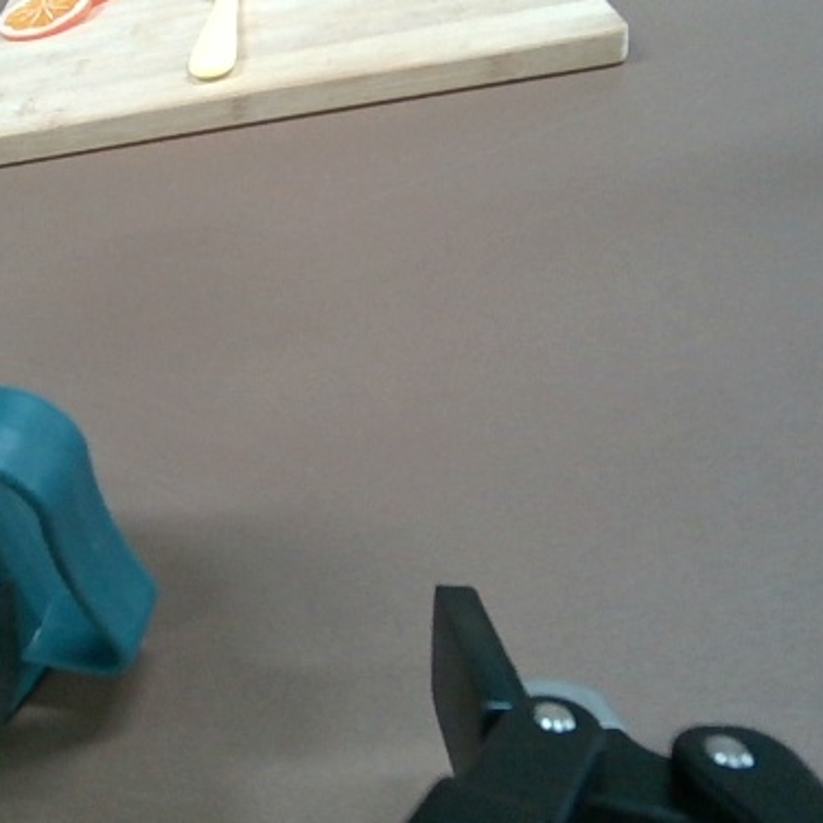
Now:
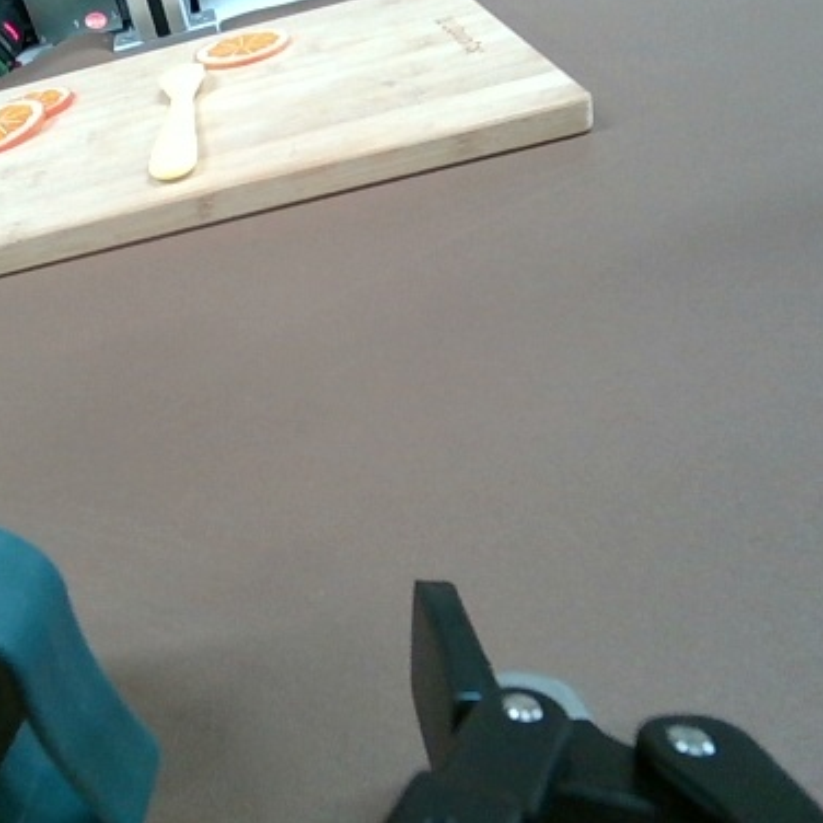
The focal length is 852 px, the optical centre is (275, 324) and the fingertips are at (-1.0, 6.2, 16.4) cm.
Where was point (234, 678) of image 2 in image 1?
[236, 544]
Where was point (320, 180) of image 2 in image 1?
[353, 91]
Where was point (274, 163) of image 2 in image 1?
[310, 70]
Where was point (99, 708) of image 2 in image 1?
[108, 548]
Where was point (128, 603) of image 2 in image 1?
[140, 465]
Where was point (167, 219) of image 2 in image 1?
[202, 117]
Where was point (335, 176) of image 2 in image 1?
[368, 88]
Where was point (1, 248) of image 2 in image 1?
[42, 132]
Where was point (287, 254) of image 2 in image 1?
[314, 161]
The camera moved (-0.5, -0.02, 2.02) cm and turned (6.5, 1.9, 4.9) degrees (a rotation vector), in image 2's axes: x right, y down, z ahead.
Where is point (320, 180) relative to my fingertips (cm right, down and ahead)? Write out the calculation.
Match in image 1: (353, 91)
Lens distortion: small
With the camera's turn undone = (353, 91) rotated by (-6.5, -1.9, -4.9) degrees = (307, 188)
Disparity in x = 307 - 320 = -13 px
Pixels from centre = 307 - 275 = 32 px
Depth = (focal length * move right - pixels from centre * move ahead) / disparity = (852 * (-0.5) - 32 * 2.02) / (-13) = (-426 - 64.64) / (-13) = -490.64 / (-13) = 37.7 cm
Right of the camera = (x - centre x) * depth / focal length = (320 - 275) * 37.7 / 852 = 2.0 cm
Down from the camera = (y - centre y) * depth / focal length = (180 - 324) * 37.7 / 852 = -6.4 cm
From the fingertips = (right, down, depth) - fingertips = (2.0, -6.4, 37.7) - (-1.0, 6.2, 16.4) = (3.0, -12.6, 21.3) cm
Would closing now pinch that exact spot? no
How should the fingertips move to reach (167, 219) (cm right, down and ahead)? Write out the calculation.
Match in image 1: (202, 117)
Lens distortion: small
With the camera's turn undone = (202, 117) rotated by (-6.5, -1.9, -4.9) degrees = (162, 224)
Disparity in x = 162 - 167 = -5 px, too small to triangulate
Depth: about 37.7 cm
Right of the camera = (x - centre x) * depth / focal length = (167 - 275) * 37.7 / 852 = -4.8 cm
Down from the camera = (y - centre y) * depth / focal length = (219 - 324) * 37.7 / 852 = -4.6 cm
From the fingertips = (right, down, depth) - fingertips = (-4.8, -4.6, 37.7) - (-1.0, 6.2, 16.4) = (-3.8, -10.8, 21.3) cm
Would closing now pinch that exact spot? no
